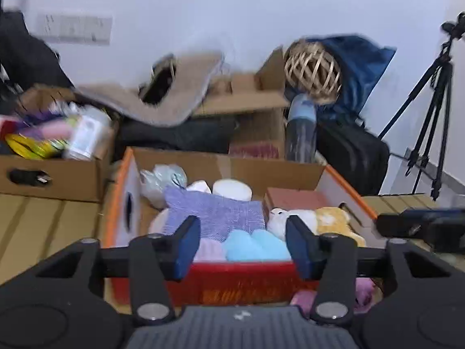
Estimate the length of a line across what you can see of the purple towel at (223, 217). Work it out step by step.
Physical size ≈ 12.2 cm
Edges: (169, 210), (264, 223)
Apparent size = sqrt((264 - 169)^2 + (223 - 210)^2) = 96 px
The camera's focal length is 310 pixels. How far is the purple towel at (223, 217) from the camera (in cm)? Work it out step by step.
Distance from the camera = focal length * physical size / apparent size = 310 * 12.2 / 96 = 39.4 cm
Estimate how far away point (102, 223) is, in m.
0.360
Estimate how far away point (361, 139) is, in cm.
81.1
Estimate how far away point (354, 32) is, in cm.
105.6
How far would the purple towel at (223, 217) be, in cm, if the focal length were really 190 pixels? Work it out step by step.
Distance from the camera = focal length * physical size / apparent size = 190 * 12.2 / 96 = 24.1 cm
